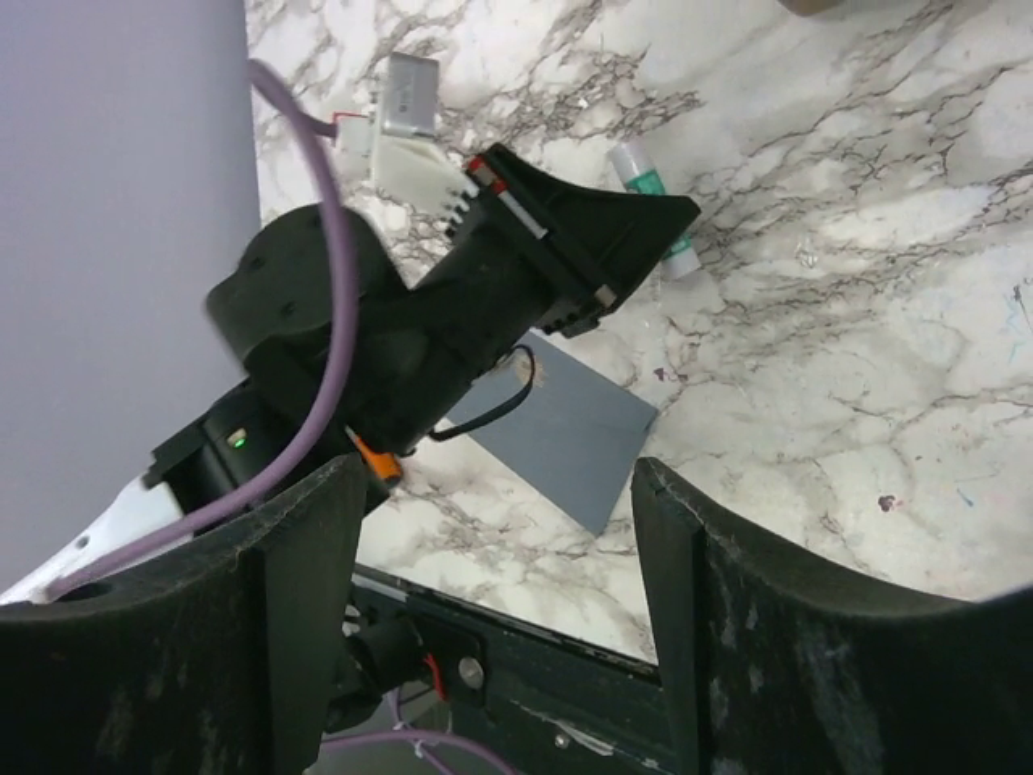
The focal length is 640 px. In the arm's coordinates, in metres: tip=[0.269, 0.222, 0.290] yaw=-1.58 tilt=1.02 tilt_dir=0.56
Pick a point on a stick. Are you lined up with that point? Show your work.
Stick: at (639, 170)
Spot straight below the gripper: (834, 396)
Offset right in the picture ≈ -0.114 m
Offset up in the picture ≈ 0.144 m
Picture right, in the arm's axes = (cos(yaw), sin(yaw)) = (cos(-1.58), sin(-1.58)) = (-0.009, -1.000)
Picture up, in the arm's axes = (-sin(yaw), cos(yaw)) = (1.000, -0.009)
Move = offset right * picture right + offset up * picture up = -0.114 * (-0.009, -1.000) + 0.144 * (1.000, -0.009) = (0.145, 0.113) m
Goal = tip + move = (0.269, 0.222) + (0.145, 0.113) = (0.414, 0.335) m
Length of the move = sqrt(0.145^2 + 0.113^2) = 0.184 m
Lined up (within 0.02 m)? 0.184 >= 0.02, so no
